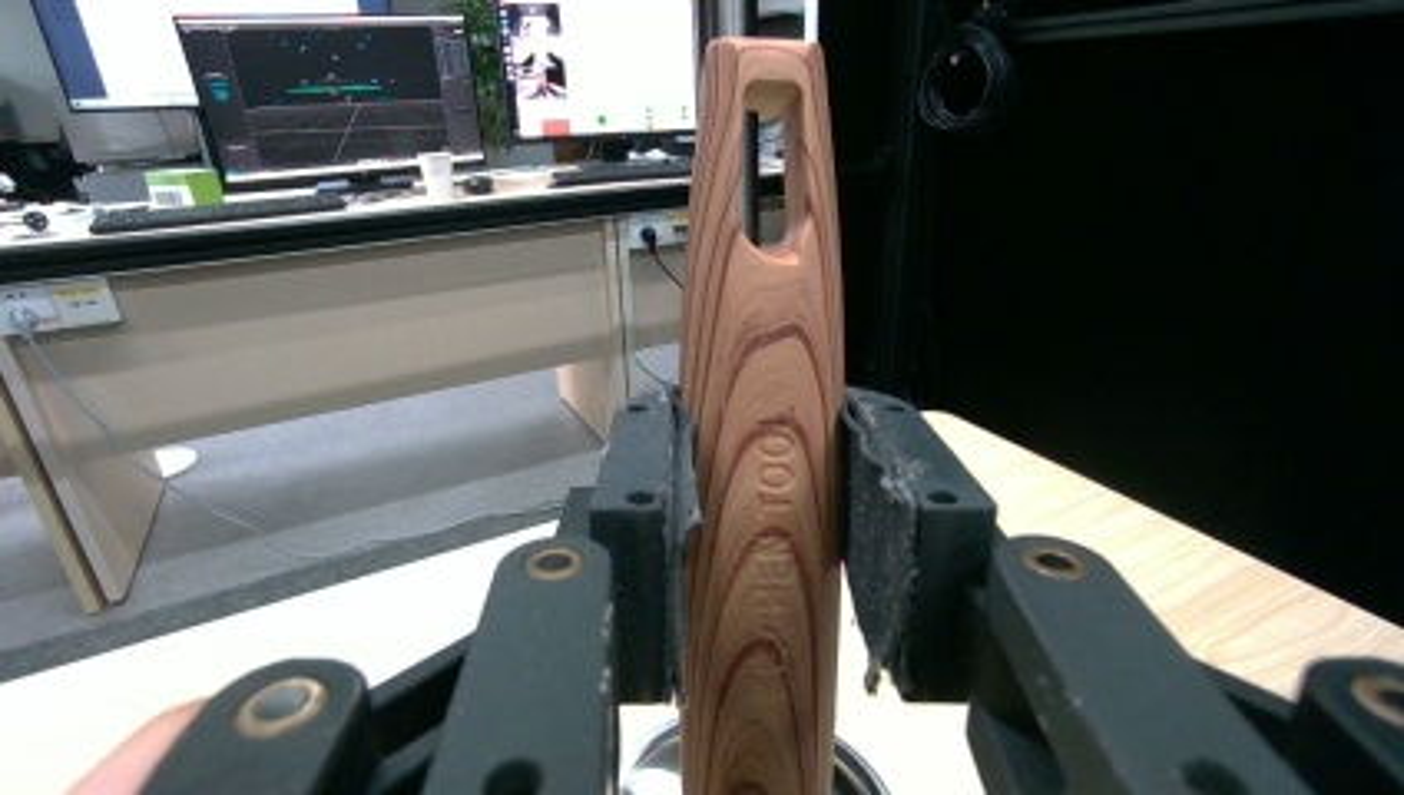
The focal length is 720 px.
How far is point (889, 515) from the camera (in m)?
0.083
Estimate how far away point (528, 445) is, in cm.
236.7
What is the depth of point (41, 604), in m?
1.649
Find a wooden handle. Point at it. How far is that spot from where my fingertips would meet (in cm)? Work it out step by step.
Where the fingertips would meet: pixel (763, 445), depth ≈ 11.4 cm
Wooden handle: pixel (763, 309), depth ≈ 9.7 cm
Ahead = object depth − fingertip depth = 9.7 − 11.4 = -1.7 cm
Right of the fingertips ≈ -0.1 cm
Down from the fingertips ≈ -1.9 cm
Distance = √(ahead² + right² + down²) = √((-1.7)² + (-0.1)² + (-1.9)²) = 2.6 cm
